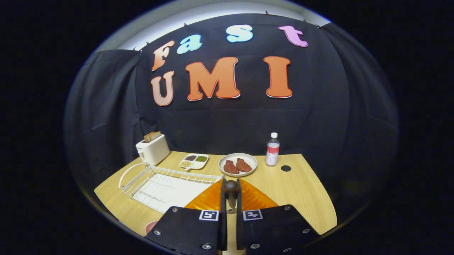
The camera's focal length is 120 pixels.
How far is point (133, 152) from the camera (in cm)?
80.2
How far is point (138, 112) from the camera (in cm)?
85.7
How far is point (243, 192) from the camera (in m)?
0.105
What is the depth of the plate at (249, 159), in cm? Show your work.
Actual size ≈ 19.6 cm
Opposite edges: (218, 165), (257, 165)
Apparent size = 257 - 218 = 39 px
Distance = focal length × actual size / apparent size = 120 × 19.6 / 39 = 60.3 cm
